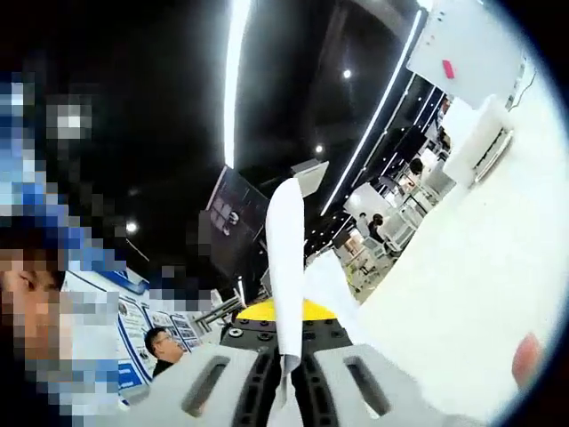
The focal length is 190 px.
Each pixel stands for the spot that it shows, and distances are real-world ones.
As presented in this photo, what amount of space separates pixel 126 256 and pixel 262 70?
327.9 centimetres

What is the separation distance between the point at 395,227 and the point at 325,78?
2710 millimetres

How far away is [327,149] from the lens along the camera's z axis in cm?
375.7

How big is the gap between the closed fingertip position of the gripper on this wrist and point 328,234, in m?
5.75

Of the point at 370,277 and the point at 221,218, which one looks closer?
the point at 221,218

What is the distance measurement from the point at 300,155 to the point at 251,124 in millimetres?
1301

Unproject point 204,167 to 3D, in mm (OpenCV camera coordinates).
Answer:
(-1111, -662, 2353)

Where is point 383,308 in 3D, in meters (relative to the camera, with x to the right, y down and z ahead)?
(0.271, 0.256, 0.421)

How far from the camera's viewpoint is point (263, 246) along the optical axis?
1.00 metres

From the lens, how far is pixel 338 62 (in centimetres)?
214.3

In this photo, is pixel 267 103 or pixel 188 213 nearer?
pixel 267 103

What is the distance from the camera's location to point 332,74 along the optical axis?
230.3 centimetres

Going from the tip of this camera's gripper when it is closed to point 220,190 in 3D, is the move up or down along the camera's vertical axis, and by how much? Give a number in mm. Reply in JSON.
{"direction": "up", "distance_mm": 181}

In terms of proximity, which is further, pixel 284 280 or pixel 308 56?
pixel 308 56

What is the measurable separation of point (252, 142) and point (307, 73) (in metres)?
1.34

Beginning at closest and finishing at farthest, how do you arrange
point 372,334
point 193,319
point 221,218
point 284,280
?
point 284,280 → point 372,334 → point 221,218 → point 193,319

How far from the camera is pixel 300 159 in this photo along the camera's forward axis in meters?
3.49

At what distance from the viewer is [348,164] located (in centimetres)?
469.7

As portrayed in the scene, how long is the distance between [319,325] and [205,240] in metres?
1.09

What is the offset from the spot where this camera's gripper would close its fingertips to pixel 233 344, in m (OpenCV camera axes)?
(-0.034, 0.000, -0.064)

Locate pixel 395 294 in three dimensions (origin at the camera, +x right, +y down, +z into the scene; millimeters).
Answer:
(313, 226, 434)

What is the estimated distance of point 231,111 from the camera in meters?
1.61

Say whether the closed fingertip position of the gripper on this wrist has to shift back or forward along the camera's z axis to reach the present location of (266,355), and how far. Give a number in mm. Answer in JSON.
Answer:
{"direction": "back", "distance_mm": 69}

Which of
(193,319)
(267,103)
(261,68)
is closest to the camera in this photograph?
(261,68)

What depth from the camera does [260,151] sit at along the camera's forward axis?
9.116 ft

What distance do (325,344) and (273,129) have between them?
287.3 cm

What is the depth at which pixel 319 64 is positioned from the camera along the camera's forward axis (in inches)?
80.87
